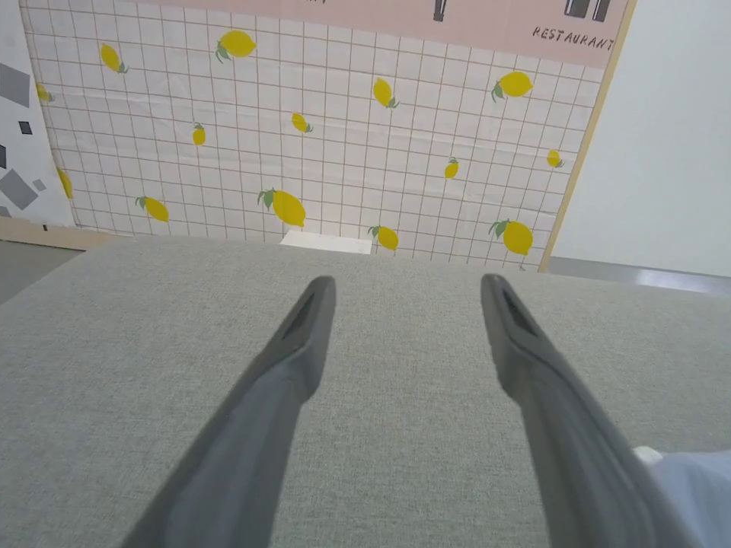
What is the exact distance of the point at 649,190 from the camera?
101.7 cm

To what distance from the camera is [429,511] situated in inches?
7.98

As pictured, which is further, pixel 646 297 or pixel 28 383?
pixel 646 297

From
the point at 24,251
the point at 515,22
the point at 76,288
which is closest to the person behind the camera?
the point at 76,288

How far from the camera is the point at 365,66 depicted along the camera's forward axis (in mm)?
781

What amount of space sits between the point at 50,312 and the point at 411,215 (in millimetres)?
751

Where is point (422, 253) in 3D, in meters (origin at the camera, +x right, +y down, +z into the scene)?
(0.155, -0.057, 0.986)

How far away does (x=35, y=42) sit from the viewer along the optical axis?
2.635 ft

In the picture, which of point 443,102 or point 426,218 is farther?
point 426,218

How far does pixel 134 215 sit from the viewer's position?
1.02 metres

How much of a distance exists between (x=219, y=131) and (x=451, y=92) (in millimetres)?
539

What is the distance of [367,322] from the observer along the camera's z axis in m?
0.34

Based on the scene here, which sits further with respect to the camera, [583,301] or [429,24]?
[429,24]

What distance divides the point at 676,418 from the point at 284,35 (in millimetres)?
887

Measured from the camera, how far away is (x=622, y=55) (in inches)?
33.49

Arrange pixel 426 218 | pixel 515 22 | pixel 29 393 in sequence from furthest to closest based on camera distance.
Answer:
pixel 426 218
pixel 515 22
pixel 29 393

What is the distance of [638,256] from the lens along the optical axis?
3.701 ft

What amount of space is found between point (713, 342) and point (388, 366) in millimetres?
337

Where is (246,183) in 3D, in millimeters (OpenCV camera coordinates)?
(-295, -228, 944)

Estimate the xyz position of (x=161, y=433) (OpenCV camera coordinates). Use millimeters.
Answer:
(-125, 98, 238)

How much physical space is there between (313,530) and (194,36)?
3.027 feet

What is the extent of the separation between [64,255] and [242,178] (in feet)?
1.93

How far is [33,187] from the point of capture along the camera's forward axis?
100.6 cm
